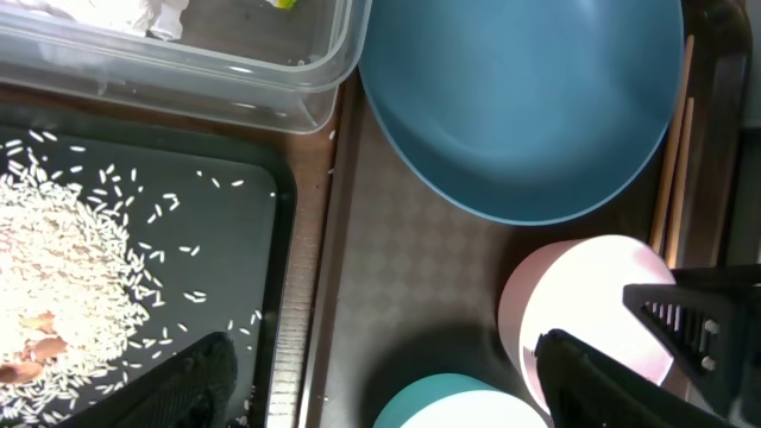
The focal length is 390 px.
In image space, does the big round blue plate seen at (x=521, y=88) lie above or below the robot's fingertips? In the image, the big round blue plate seen at (x=521, y=88) is above the robot's fingertips.
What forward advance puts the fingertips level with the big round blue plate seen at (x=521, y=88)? 0.203 m.
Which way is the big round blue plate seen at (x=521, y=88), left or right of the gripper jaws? Pretty sure it's right.
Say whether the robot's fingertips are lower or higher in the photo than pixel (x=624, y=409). The robot's fingertips are higher in the photo.
